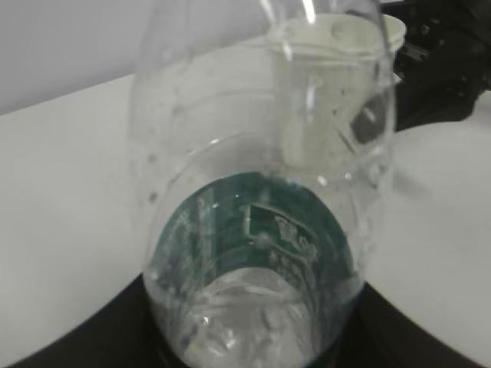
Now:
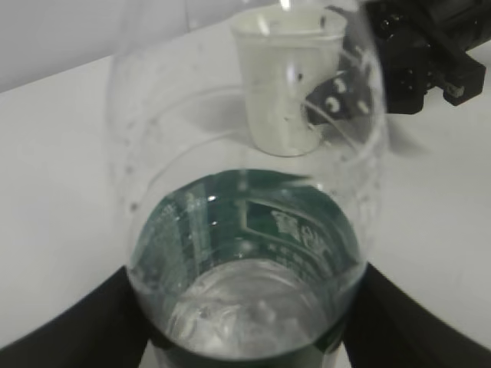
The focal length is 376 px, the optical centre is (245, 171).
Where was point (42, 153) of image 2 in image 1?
[46, 174]
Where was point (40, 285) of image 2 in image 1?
[48, 311]
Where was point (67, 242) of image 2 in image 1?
[74, 267]
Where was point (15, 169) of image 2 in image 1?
[19, 189]
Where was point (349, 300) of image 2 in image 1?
on the gripper
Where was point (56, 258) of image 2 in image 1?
[63, 284]
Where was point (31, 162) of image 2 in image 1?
[35, 182]
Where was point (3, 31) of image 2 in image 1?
[8, 47]
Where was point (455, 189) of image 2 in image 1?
[442, 225]
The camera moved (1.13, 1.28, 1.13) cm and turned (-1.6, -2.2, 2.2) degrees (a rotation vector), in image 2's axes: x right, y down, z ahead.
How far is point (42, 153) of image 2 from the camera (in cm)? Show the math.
Match in image 1: (46, 174)
Lens distortion: small
Corrected for the turn = (46, 174) rotated by (1.6, 2.2, -2.2) degrees = (64, 171)
Shift in x = 64 - 42 = 22 px
Pixels from centre = 64 - 245 = -181 px
Depth = (focal length * move right - pixels from centre * move ahead) / shift = (376 * 1.13 - (-181) * 1.13) / 22 = (424.88 - (-204.53)) / 22 = 629.41 / 22 = 28.6 cm
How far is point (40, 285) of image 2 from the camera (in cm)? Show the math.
Match in image 1: (48, 311)
Lens distortion: small
Corrected for the turn = (48, 311) rotated by (1.6, 2.2, -2.2) degrees = (73, 304)
Shift in x = 73 - 40 = 33 px
Pixels from centre = 73 - 245 = -172 px
Depth = (focal length * move right - pixels from centre * move ahead) / shift = (376 * 1.13 - (-172) * 1.13) / 33 = (424.88 - (-194.36)) / 33 = 619.24 / 33 = 18.8 cm
